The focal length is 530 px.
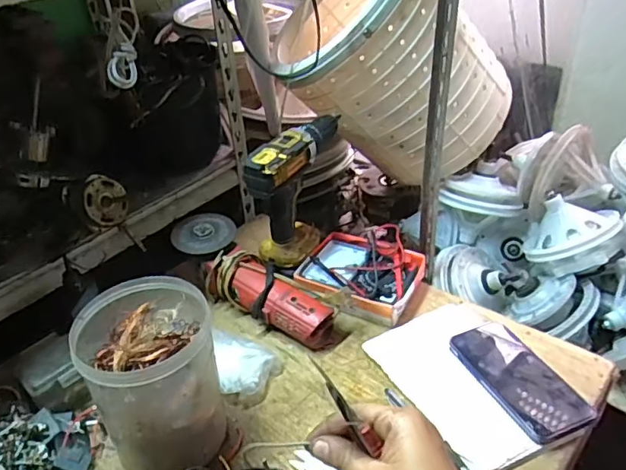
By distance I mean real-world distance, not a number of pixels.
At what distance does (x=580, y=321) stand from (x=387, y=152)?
391 millimetres

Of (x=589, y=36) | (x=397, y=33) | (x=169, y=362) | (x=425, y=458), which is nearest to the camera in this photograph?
(x=425, y=458)

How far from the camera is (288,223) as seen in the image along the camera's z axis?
785 mm

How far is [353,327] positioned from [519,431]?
24.2 centimetres

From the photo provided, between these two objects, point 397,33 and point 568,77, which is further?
point 568,77

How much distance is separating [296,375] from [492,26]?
0.748m

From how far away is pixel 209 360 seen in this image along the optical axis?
53.8 cm

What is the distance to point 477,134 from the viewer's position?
0.893m

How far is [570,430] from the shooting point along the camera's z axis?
58.5cm

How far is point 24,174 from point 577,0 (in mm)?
1064

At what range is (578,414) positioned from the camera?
590mm

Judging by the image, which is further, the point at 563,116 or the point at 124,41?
the point at 563,116

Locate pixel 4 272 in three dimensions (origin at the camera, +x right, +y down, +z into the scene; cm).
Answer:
(-43.4, 5.3, 71.7)

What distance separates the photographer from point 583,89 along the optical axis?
3.454 feet

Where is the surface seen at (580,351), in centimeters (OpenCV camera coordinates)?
(33.1, 14.5, 68.5)

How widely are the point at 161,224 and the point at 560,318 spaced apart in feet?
2.160

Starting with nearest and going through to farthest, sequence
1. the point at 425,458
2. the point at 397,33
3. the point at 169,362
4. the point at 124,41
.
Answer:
the point at 425,458
the point at 169,362
the point at 124,41
the point at 397,33

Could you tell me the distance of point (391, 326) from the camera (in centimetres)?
72.7

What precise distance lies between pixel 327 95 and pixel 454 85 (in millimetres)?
197

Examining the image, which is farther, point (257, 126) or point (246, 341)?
point (257, 126)

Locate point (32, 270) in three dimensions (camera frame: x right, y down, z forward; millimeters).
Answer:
(-404, 51, 736)

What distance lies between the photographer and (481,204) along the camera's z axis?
940 mm

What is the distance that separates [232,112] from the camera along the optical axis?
3.116ft
